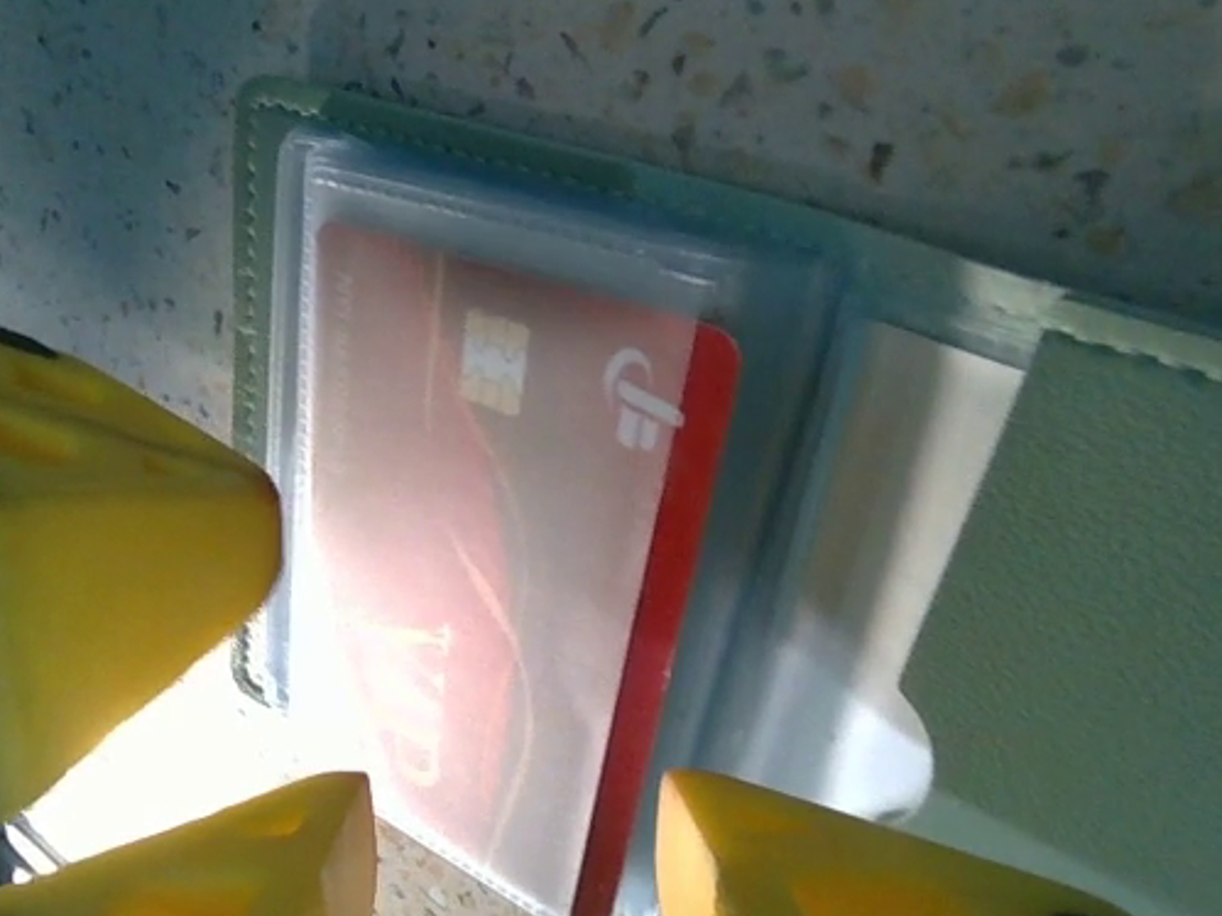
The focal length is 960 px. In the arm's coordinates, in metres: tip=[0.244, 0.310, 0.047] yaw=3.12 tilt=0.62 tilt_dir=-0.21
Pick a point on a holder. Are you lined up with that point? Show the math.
Holder: pixel (1159, 576)
Going straight down, the gripper lands at: (636, 698)
Gap right in the image ≈ 0.046 m
Gap up in the image ≈ 0.026 m
Image right, in the arm's axes = (cos(yaw), sin(yaw)) = (cos(3.12), sin(3.12)) = (-1.000, 0.022)
Image up, in the arm's axes = (-sin(yaw), cos(yaw)) = (-0.022, -1.000)
Move = gap right × image right + gap up × image up = 0.046 × (-1.000, 0.022) + 0.026 × (-0.022, -1.000) = (-0.047, -0.025) m
Goal = tip + move = (0.244, 0.310) + (-0.047, -0.025) = (0.197, 0.285) m
Length of the move = √((-0.047)² + (-0.025)²) = 0.053 m
Lined up (within 0.02 m)? 0.053 ≥ 0.02, so no
